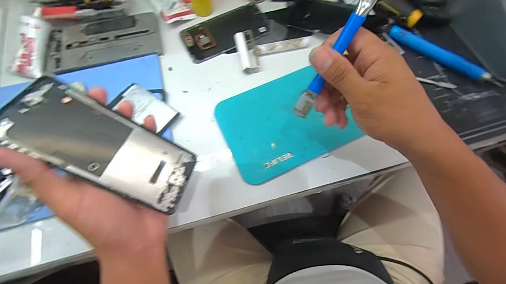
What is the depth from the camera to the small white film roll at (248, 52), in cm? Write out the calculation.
Opposite edges: (242, 31), (252, 73)
Physical size parallel to the image plane ~ 7.2 cm
Apparent size = sqrt((252 - 242)**2 + (73 - 31)**2) = 43 px
Focal length ~ 230 px
Distance = focal length * physical size / apparent size = 230 * 7.2 / 43 = 38.5 cm
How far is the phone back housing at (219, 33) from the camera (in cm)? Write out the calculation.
Opposite edges: (186, 48), (265, 16)
Physical size parallel to the image plane ~ 14.9 cm
Apparent size = sqrt((265 - 186)**2 + (48 - 16)**2) = 85 px
Distance = focal length * physical size / apparent size = 230 * 14.9 / 85 = 40.3 cm
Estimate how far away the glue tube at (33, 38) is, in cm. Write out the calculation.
Opposite edges: (38, 7), (25, 77)
Physical size parallel to the image plane ~ 11.3 cm
Apparent size = sqrt((38 - 25)**2 + (77 - 7)**2) = 71 px
Distance = focal length * physical size / apparent size = 230 * 11.3 / 71 = 36.6 cm
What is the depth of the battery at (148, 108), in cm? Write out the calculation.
Opposite edges: (119, 94), (172, 123)
Physical size parallel to the image plane ~ 9.0 cm
Apparent size = sqrt((172 - 119)**2 + (123 - 94)**2) = 60 px
Distance = focal length * physical size / apparent size = 230 * 9.0 / 60 = 34.5 cm
